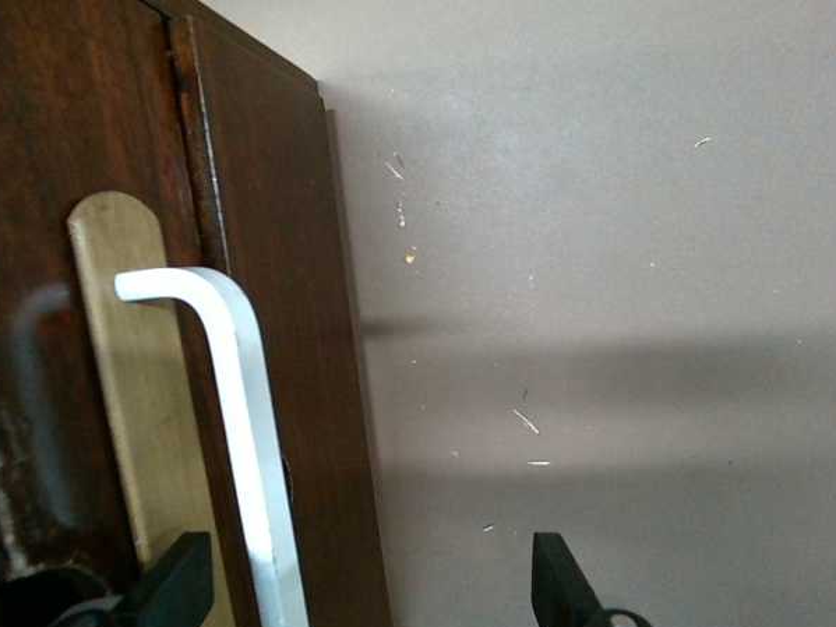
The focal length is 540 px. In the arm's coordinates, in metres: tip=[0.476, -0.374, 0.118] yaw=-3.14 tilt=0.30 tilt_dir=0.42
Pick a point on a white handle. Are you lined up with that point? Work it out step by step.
White handle: at (217, 299)
Where the gripper would land: (454, 411)
Gap right in the image: about -0.029 m
Gap up in the image: about 0.079 m
Image right, in the arm's axes = (cos(yaw), sin(yaw)) = (cos(-3.14), sin(-3.14)) = (-1.000, -0.002)
Image up, in the arm's axes = (-sin(yaw), cos(yaw)) = (0.002, -1.000)
Move = gap right * image right + gap up * image up = -0.029 * (-1.000, -0.002) + 0.079 * (0.002, -1.000) = (0.029, -0.079) m
Goal = tip + move = (0.476, -0.374) + (0.029, -0.079) = (0.505, -0.453) m
Length of the move = sqrt(0.029^2 + (-0.079)^2) = 0.084 m
Lined up (within 0.02 m)? 0.084 >= 0.02, so no
